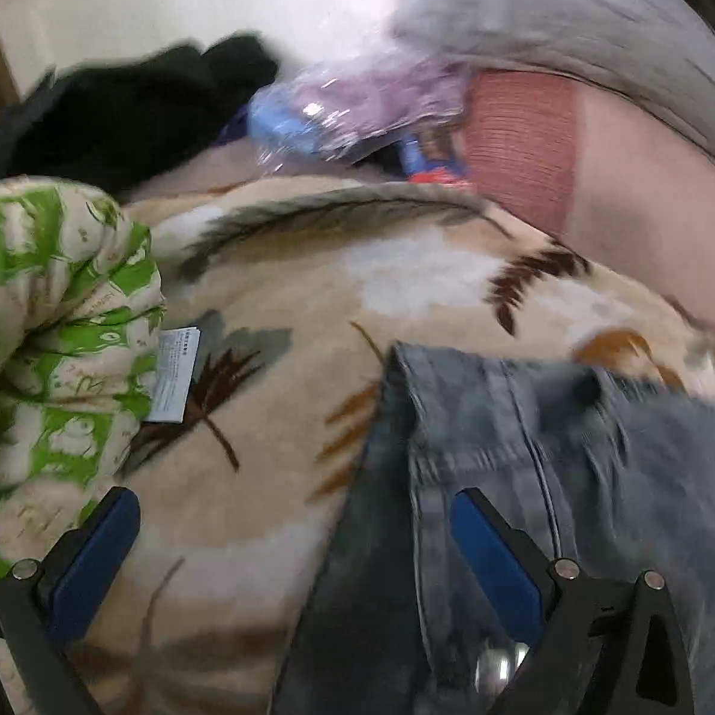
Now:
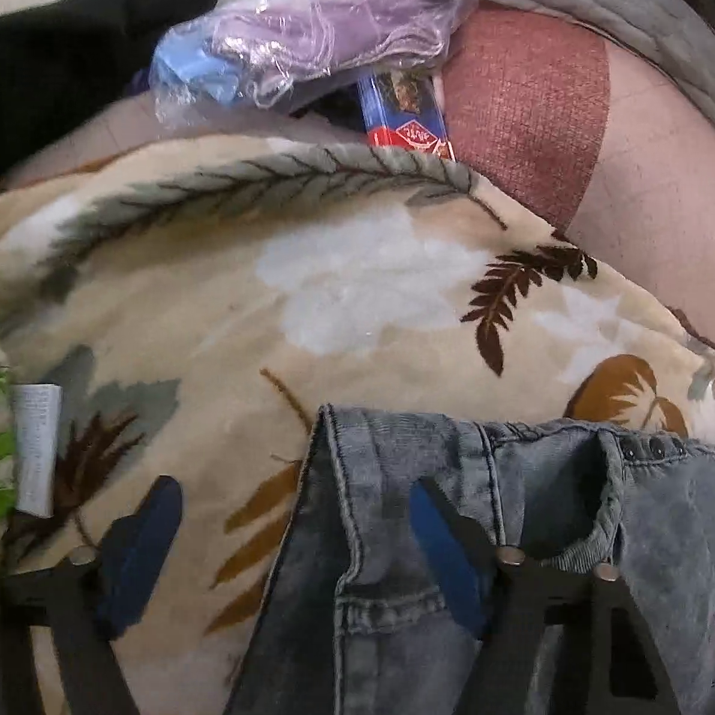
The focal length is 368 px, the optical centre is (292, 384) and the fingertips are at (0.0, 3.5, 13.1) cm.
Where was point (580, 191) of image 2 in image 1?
[568, 208]
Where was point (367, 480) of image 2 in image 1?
[428, 380]
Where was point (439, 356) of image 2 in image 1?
[469, 323]
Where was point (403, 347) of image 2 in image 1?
[443, 316]
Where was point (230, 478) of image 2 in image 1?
[328, 391]
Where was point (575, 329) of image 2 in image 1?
[573, 308]
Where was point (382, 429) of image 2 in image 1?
[434, 355]
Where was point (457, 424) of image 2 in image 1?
[485, 358]
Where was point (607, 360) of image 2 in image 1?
[603, 330]
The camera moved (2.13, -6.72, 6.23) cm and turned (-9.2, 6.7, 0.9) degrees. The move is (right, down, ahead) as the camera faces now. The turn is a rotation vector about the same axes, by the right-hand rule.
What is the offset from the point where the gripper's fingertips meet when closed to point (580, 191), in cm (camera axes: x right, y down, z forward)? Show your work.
Same point in image 1: (568, 208)
Lens distortion: too large to triangulate
Depth by eye ≈ 16.3 cm
Right of the camera ≈ 19.3 cm
Down from the camera ≈ -12.9 cm
Offset = (right, down, depth) - fingertips = (19.3, -12.9, 16.3) - (0.0, 3.5, 13.1) = (19.3, -16.4, 3.2) cm
If I closed now, would that point be between the fingertips? no
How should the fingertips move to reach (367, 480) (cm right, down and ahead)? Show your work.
Same point in image 1: (428, 380)
Lens distortion: small
Without the rotation = (428, 380) rotated by (9.2, -6.7, -0.9) degrees = (382, 320)
Disparity in y = 320 - 480 = -160 px
Pixels from centre = 320 - 384 = -64 px
Depth = (focal length · move down - pixels from centre · move ahead) / disparity = (368 · (-6.72) - (-64) · 6.23) / (-160) = (-2472.96 - (-398.72)) / (-160) = -2074.24 / (-160) = 13.0 cm
Right of the camera ≈ 2.7 cm
Down from the camera ≈ 3.5 cm
Offset = (right, down, depth) - fingertips = (2.7, 3.5, 13.0) - (0.0, 3.5, 13.1) = (2.7, 0.0, -0.1) cm
If I closed now, would that point be between the fingertips? maybe
